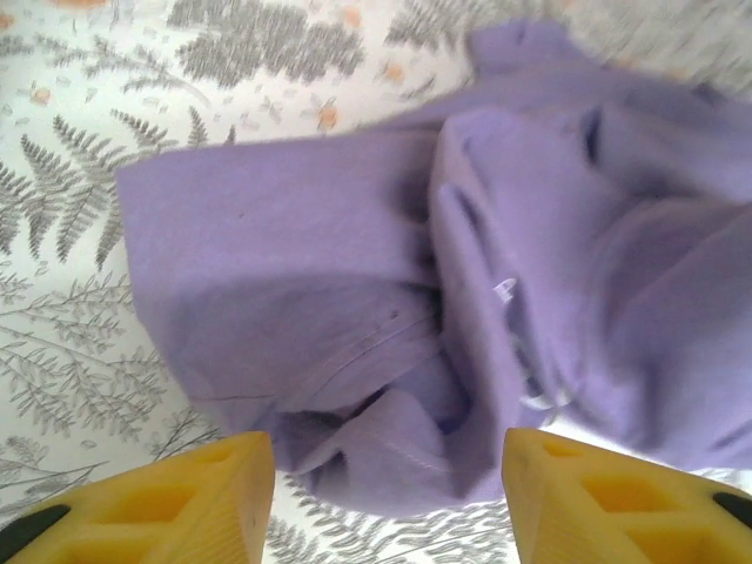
How far must you still advance to be level with the purple cloth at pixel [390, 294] in centimeters? Answer in a sentence.
Looking down the gripper's axis, the fingertips are behind the purple cloth by 10.4 centimetres.
what sideways move puts the gripper in line with the purple cloth in centimeters? Answer in a sentence.
The side-to-side move that centers the gripper on the purple cloth is 0.2 centimetres right.
